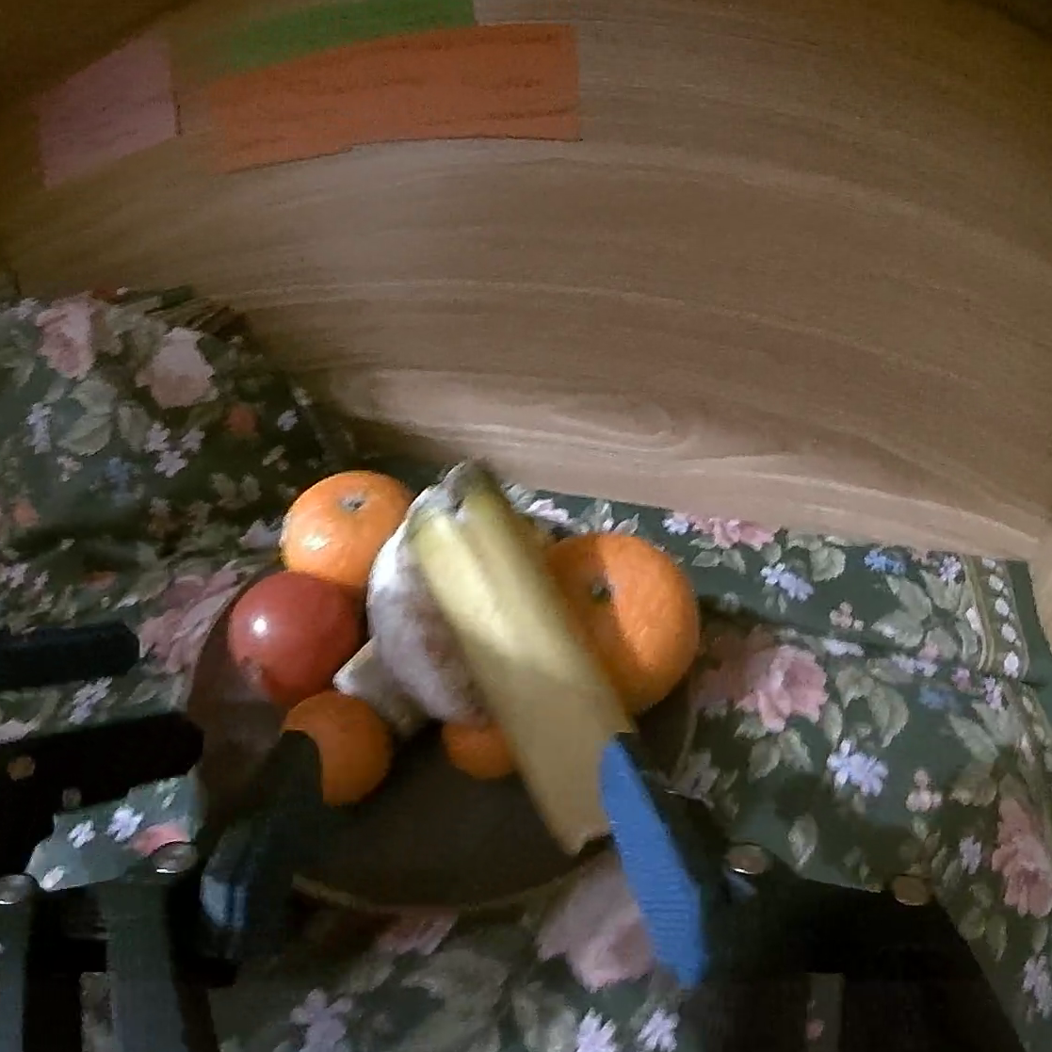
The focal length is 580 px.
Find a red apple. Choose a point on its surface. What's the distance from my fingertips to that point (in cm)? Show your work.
Where the fingertips would meet: pixel (462, 763), depth ≈ 12.9 cm
Red apple: pixel (293, 627), depth ≈ 19.7 cm
Ahead = object depth − fingertip depth = 19.7 − 12.9 = 6.8 cm
Right of the fingertips ≈ -5.8 cm
Down from the fingertips ≈ -2.8 cm
Distance = √(ahead² + right² + down²) = √(6.8² + (-5.8)² + (-2.8)²) = 9.4 cm
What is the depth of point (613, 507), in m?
0.313
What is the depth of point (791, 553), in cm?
27.3
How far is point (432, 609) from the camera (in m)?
0.176
